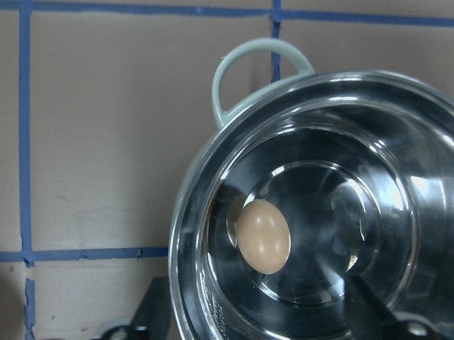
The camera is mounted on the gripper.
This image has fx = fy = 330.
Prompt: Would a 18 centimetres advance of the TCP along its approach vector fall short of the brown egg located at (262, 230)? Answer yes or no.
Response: no

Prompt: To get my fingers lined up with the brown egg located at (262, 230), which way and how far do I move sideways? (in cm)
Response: right 1.5

